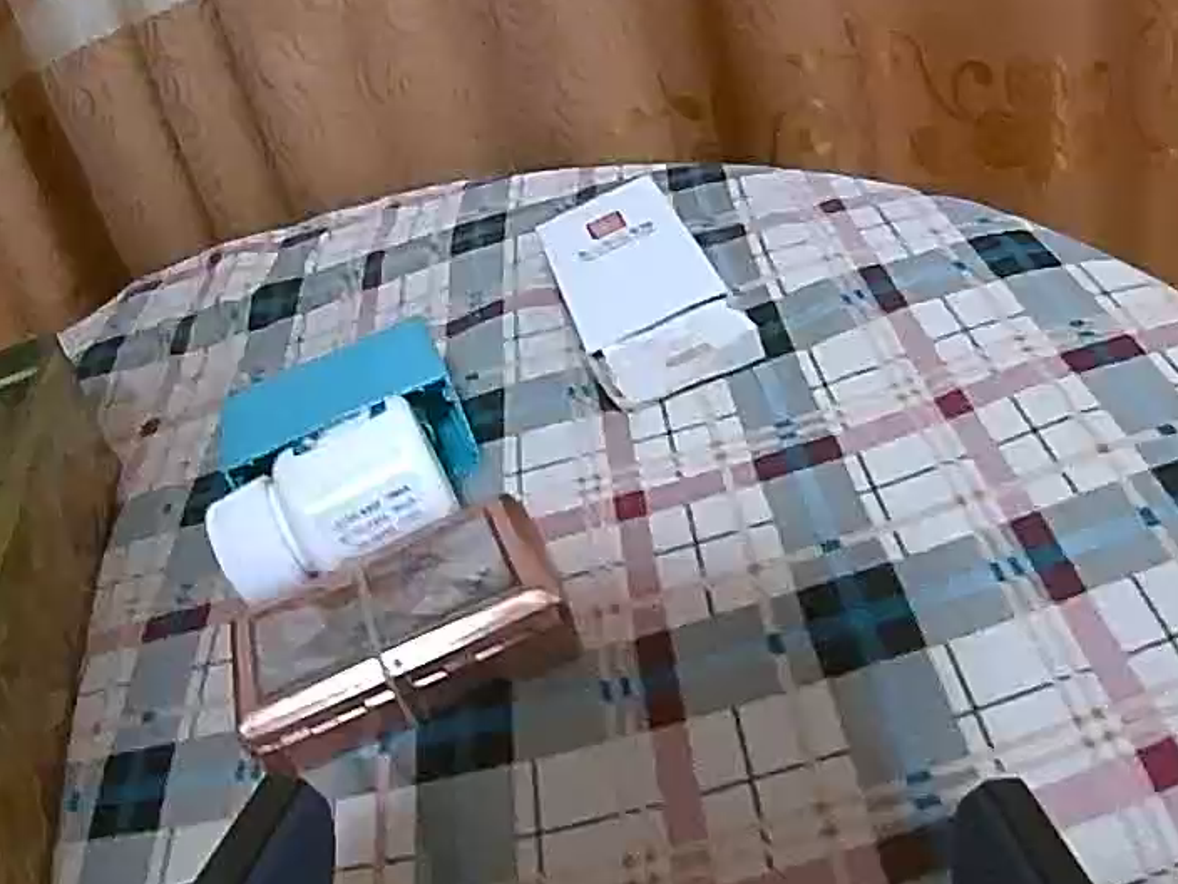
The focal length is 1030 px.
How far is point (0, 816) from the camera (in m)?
0.182
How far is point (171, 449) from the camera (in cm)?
31.9
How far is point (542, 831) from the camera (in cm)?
18.2
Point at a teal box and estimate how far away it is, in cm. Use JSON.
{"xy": [295, 404], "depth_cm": 25.9}
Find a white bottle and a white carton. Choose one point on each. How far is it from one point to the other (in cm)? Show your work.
White bottle: pixel (370, 479), depth ≈ 22.7 cm
White carton: pixel (648, 305), depth ≈ 26.4 cm
Difference in the image plane ≈ 7.8 cm
Depth difference = 26.4 − 22.7 = 3.7 cm
Total distance = √(difference in the image plane² + depth difference²) = √(7.8² + 3.7²) = 8.6 cm
